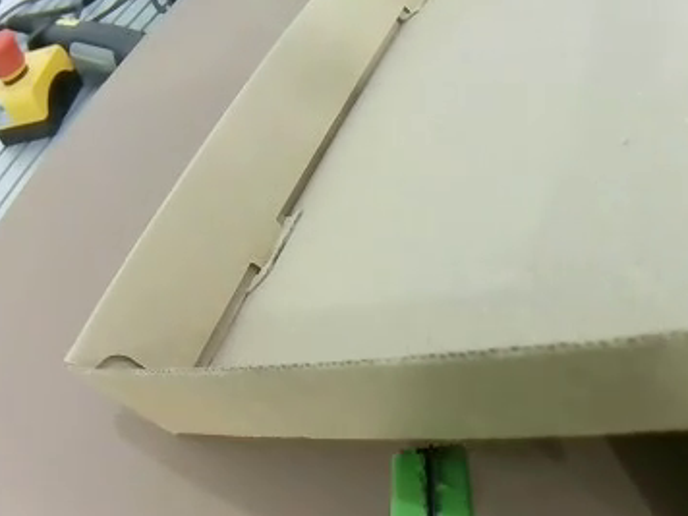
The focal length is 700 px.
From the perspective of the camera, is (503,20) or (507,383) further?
(503,20)

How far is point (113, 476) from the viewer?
0.792 feet

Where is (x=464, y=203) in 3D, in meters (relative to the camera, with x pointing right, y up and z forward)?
(0.030, 0.014, 0.174)

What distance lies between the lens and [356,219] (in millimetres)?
222

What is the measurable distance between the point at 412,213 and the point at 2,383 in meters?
0.206

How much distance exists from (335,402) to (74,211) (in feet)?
0.848

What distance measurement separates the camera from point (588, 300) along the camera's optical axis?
0.377ft

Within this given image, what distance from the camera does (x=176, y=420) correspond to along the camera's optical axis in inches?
8.43

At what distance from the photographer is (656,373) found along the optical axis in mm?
78

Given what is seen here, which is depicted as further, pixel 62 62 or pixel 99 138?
pixel 62 62

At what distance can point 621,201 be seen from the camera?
124 millimetres

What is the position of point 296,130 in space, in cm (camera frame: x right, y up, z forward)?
(-2.1, 5.5, 30.0)

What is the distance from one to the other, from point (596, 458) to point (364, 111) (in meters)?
0.178

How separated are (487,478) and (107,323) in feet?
0.450

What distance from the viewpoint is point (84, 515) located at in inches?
9.23

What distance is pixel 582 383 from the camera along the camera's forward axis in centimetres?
8.7

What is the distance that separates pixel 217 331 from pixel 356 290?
0.092 m

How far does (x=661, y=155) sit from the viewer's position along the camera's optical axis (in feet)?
0.397

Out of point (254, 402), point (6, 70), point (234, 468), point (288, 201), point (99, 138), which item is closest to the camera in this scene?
point (254, 402)

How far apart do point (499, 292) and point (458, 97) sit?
101mm

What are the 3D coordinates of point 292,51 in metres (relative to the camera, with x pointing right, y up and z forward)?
(-0.025, 0.093, 0.308)

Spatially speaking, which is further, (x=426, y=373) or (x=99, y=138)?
(x=99, y=138)

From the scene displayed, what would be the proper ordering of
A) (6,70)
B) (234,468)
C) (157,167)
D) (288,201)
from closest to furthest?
1. (234,468)
2. (288,201)
3. (157,167)
4. (6,70)
